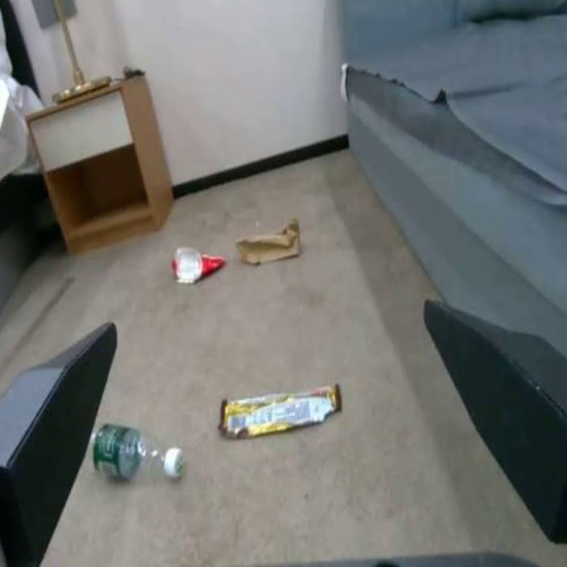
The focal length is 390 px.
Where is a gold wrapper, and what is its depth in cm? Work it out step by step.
Location: (276, 412)
Endpoints: (220, 420), (341, 404)
Size in the image = sqrt((341 - 220)^2 + (420 - 404)^2) = 122 px
Actual size ≈ 20.6 cm
Depth = focal length * actual size / size in the image = 390 * 20.6 / 122 = 65.9 cm
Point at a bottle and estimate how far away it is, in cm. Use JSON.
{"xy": [121, 451], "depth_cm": 61.1}
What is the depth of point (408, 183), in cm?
81.5
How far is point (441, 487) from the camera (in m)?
0.492
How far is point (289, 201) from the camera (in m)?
1.405
